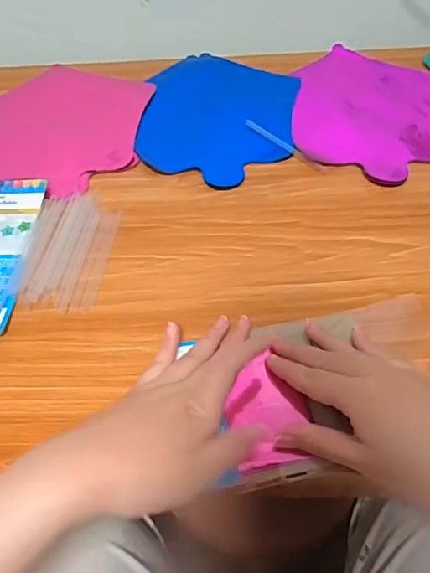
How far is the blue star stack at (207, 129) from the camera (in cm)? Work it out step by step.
Edges: (142, 115), (291, 155)
Physical span ≈ 18.2 cm
Span in the image = sqrt((291 - 142)^2 + (155 - 115)^2) = 154 px
Focal length ≈ 480 px
Depth = focal length * physical span / span in the image = 480 * 18.2 / 154 = 56.7 cm
